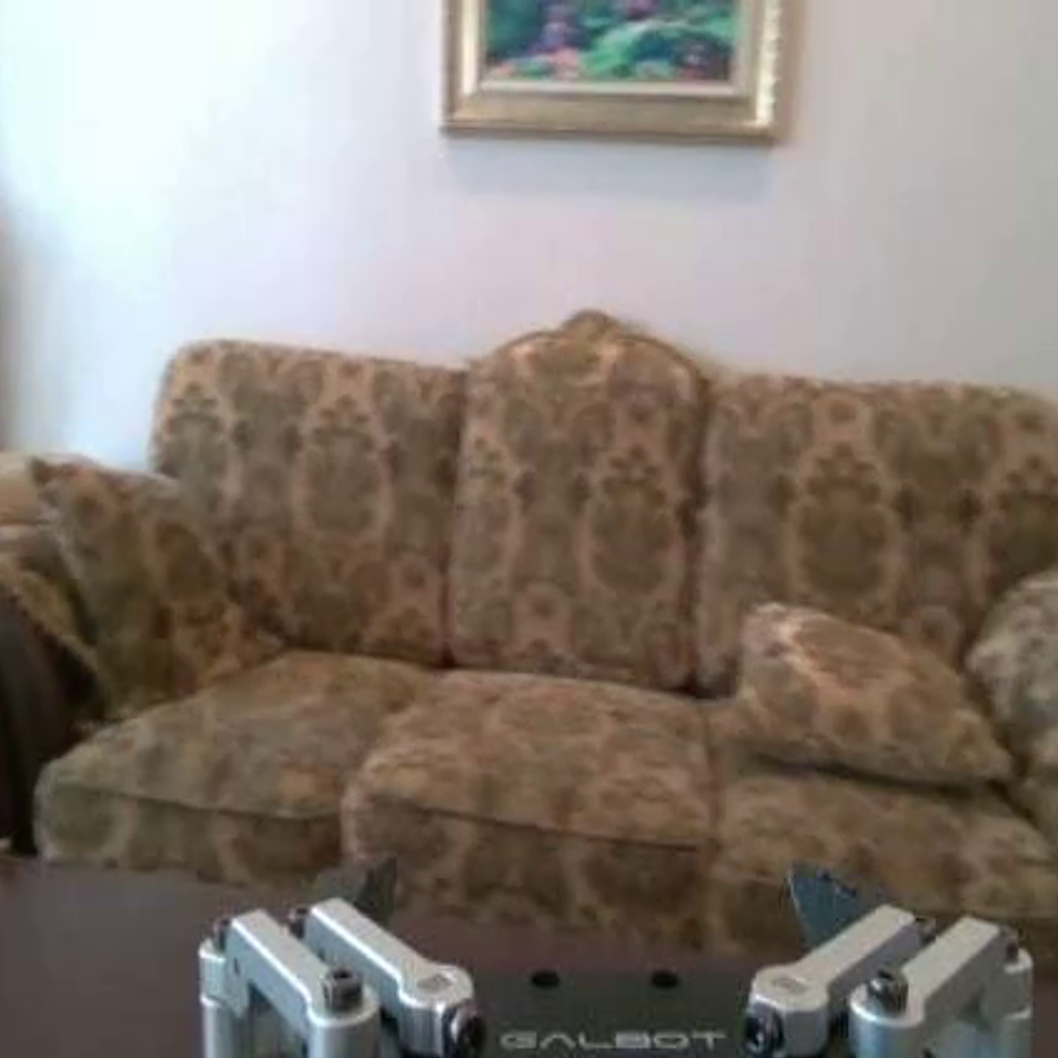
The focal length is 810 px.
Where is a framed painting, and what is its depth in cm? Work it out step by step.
Location: (605, 68)
Edges: (445, 69), (779, 69)
Size in pixels = 779 − 445 = 334 px
Real size ≈ 78.3 cm
Depth = focal length × real size ÷ size in pixels = 810 × 78.3 ÷ 334 = 189.9 cm
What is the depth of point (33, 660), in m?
1.33
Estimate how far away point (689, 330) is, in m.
1.96
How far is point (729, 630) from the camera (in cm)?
168.9
